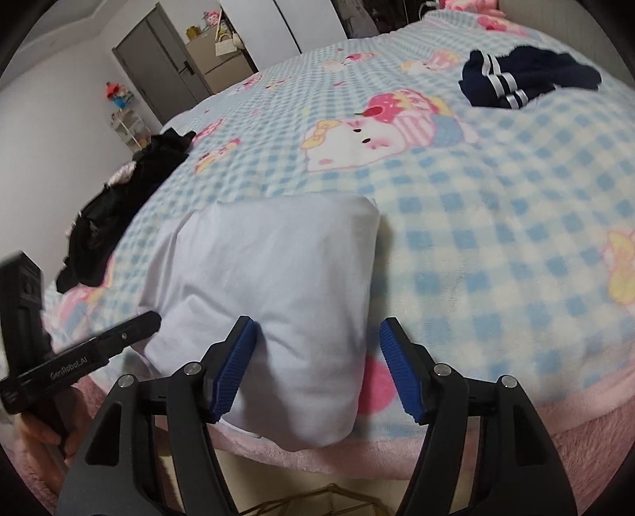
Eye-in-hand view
| pixel (361, 456) depth value | 106 mm |
| range to pixel (475, 93) | 191 mm |
| farther from lens, pixel (183, 212) or pixel (336, 62) | pixel (336, 62) |
| pixel (245, 64) camera depth | 1540 mm |
| straight-line distance pixel (483, 370) to pixel (520, 238) | 85 mm |
| distance camera to pixel (483, 370) | 91 mm |
| point-to-point distance pixel (183, 212)–pixel (336, 62) | 715 mm |
| estimated depth of pixel (520, 238) | 113 mm |
